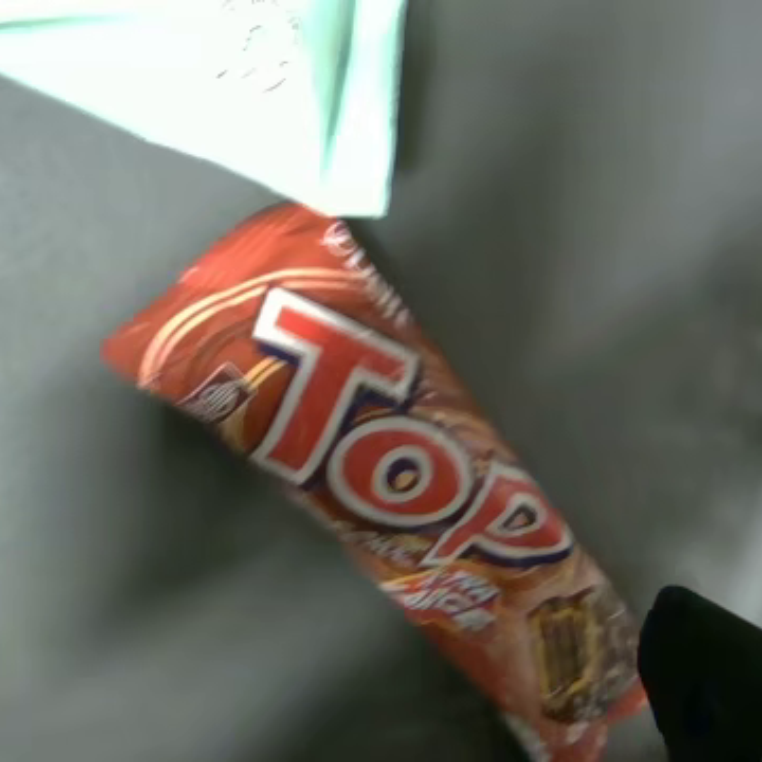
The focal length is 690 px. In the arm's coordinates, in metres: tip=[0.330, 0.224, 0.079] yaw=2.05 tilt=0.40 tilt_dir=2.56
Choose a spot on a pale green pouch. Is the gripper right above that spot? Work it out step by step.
Pale green pouch: pixel (248, 83)
Spot straight below the gripper: (209, 471)
Offset right in the image ≈ 0.001 m
Offset up in the image ≈ 0.074 m
Image right, in the arm's axes = (cos(yaw), sin(yaw)) = (cos(2.05), sin(2.05)) = (-0.461, 0.887)
Image up, in the arm's axes = (-sin(yaw), cos(yaw)) = (-0.887, -0.461)
Move = offset right * image right + offset up * image up = 0.001 * (-0.461, 0.887) + 0.074 * (-0.887, -0.461) = (-0.066, -0.033) m
Target = tip + move = (0.330, 0.224) + (-0.066, -0.033) = (0.264, 0.191) m
Distance to move = sqrt((-0.066)^2 + (-0.033)^2) = 0.074 m
Lined up (within 0.02 m)? 0.074 >= 0.02, so no
